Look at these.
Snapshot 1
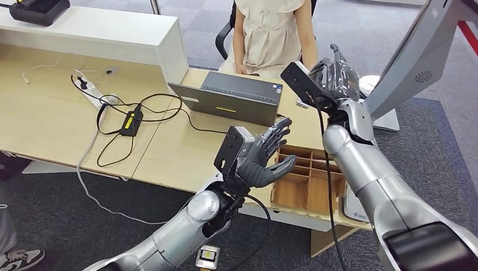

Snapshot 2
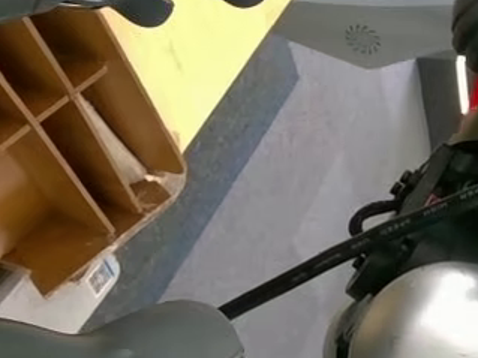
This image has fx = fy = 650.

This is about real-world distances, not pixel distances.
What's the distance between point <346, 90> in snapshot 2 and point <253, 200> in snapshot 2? Straight line: 0.68 meters.
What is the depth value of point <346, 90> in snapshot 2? The depth is 2.32 meters.
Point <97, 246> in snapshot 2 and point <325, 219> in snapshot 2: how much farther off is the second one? Around 1.95 meters, I think.
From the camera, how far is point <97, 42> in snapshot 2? About 0.30 meters.
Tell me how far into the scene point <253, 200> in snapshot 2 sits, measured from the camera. 1.87 meters from the camera.
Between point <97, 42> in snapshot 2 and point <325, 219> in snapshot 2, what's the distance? About 2.06 meters, straight-line.
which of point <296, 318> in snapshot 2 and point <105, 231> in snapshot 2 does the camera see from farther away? Point <296, 318> in snapshot 2 is the more distant one.
